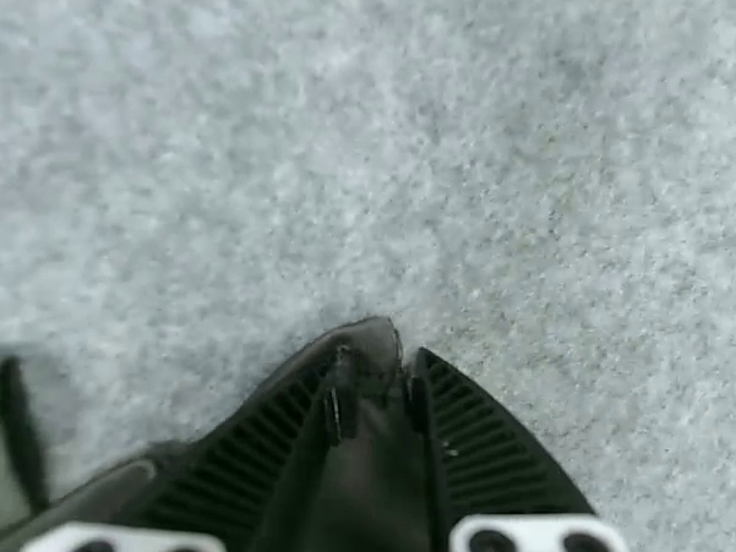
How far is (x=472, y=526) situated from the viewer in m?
0.077

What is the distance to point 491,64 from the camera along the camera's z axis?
11.6 centimetres

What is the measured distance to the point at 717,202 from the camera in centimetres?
15.0

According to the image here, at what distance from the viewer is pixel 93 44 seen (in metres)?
0.092

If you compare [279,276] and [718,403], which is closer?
[279,276]

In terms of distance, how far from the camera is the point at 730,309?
0.538 feet

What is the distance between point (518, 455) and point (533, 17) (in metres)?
0.087

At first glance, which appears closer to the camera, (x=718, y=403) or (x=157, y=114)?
(x=157, y=114)

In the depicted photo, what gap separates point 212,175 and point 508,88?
64mm

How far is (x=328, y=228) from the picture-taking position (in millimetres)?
115

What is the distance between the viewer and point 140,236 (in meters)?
0.103

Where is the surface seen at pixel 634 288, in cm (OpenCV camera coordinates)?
(7.0, 0.3, 14.9)

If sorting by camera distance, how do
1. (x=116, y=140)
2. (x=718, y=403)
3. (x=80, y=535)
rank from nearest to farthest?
(x=80, y=535) → (x=116, y=140) → (x=718, y=403)

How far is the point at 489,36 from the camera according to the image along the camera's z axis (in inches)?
4.51

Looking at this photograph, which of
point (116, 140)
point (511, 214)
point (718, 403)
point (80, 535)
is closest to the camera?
point (80, 535)

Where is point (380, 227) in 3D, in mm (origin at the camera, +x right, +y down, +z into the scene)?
(3, -10, 118)

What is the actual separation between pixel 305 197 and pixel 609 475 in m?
0.123

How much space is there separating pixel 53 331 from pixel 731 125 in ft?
0.537

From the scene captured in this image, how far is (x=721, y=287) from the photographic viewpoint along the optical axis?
160 mm

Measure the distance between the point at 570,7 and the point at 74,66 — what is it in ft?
0.322

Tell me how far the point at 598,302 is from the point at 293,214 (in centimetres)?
8.4

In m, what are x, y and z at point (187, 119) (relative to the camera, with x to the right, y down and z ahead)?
(-0.033, -0.028, 0.101)
